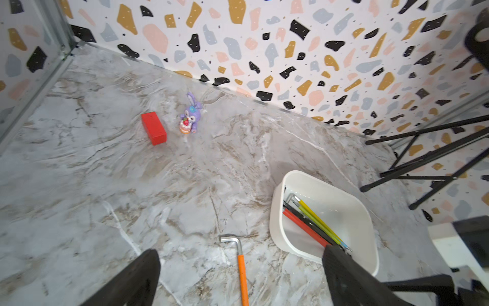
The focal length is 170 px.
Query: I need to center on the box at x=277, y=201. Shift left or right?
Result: Confirmed: right.
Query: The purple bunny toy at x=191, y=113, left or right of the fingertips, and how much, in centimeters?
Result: I'd say 10.6 cm to the left.
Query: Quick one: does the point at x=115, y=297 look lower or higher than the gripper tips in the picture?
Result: In the picture, the point at x=115, y=297 appears lower than the gripper tips.
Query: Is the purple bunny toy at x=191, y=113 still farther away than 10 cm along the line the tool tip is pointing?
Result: yes
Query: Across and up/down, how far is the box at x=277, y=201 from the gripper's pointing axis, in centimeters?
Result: The gripper should go 7.2 cm to the right and 13.8 cm down.
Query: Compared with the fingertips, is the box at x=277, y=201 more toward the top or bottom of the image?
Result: The box at x=277, y=201 is nearer the top of the image than the fingertips.
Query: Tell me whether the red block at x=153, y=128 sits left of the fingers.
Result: yes
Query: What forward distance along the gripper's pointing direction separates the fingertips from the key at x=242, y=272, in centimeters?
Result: Roughly 12.3 cm ahead of the tips.
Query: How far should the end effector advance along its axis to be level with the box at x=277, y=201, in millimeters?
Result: That'd be 210 mm.
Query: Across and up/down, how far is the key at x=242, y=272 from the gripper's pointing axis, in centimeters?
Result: The alignment correction needed for the key at x=242, y=272 in the gripper's own frame is 0.1 cm to the right and 21.5 cm down.
